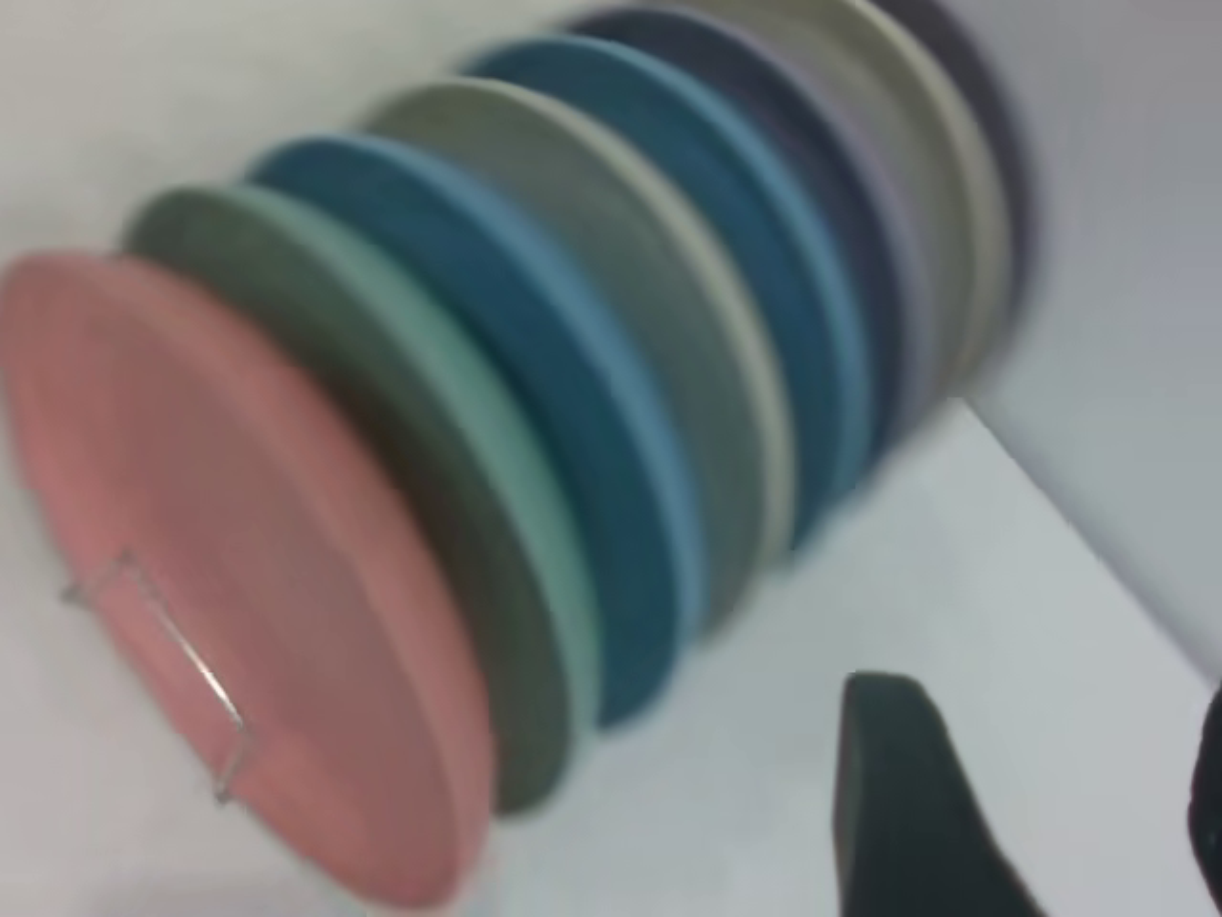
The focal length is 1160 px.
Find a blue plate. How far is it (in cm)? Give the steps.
Location: (464, 239)
Opposite edges: (363, 139), (687, 641)
Size in the image = sqrt((687 - 363)^2 + (641 - 139)^2) = 597 px
True size ≈ 15.2 cm
Distance = focal length * true size / size in the image = 1160 * 15.2 / 597 = 29.5 cm
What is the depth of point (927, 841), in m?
0.09
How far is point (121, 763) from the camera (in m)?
0.39
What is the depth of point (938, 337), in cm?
38.1
